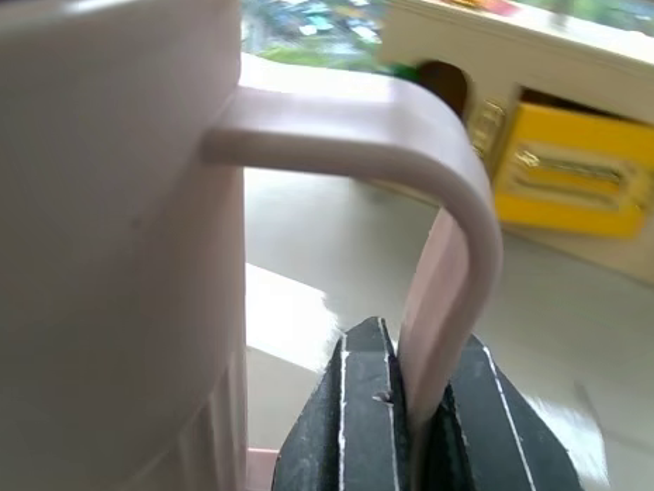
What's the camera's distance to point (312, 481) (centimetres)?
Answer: 5.9cm.
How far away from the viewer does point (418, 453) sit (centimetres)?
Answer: 7.1cm.
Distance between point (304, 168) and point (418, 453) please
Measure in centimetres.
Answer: 4.0cm.
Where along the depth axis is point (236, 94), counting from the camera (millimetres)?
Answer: 63mm.
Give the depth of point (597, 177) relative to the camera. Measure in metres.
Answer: 0.312m.
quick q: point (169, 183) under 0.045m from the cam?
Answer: Nope.
